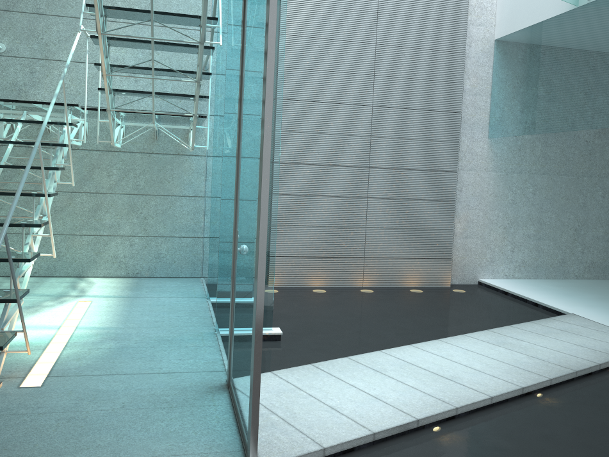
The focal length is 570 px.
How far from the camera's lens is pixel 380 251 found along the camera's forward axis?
5908mm

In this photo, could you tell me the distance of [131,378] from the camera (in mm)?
2952

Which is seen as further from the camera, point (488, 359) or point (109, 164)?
point (109, 164)

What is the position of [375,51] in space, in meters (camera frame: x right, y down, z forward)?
(0.72, -1.79, 5.67)

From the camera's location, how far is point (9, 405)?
2562 mm

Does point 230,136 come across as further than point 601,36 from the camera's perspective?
No

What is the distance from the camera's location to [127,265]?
217 inches

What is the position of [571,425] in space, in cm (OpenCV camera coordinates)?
(129, 95, 280)

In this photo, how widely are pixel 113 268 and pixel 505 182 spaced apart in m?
4.29

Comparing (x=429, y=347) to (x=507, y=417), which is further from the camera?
(x=429, y=347)

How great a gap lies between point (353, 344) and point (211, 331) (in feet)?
3.19

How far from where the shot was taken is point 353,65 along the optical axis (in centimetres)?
564

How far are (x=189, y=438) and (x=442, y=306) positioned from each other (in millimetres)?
3379

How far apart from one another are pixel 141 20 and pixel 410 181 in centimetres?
319

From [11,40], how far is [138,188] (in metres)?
1.73

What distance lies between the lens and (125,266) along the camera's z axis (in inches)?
217

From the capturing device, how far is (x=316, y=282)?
578cm

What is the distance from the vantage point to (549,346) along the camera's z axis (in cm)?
390

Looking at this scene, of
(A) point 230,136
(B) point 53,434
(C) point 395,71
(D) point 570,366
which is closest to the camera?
(B) point 53,434

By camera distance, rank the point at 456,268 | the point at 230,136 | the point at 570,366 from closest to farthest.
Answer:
the point at 230,136 → the point at 570,366 → the point at 456,268

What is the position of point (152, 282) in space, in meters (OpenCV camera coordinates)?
(-1.44, 0.51, 5.36)

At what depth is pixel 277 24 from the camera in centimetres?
374

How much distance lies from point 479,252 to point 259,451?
4679 mm
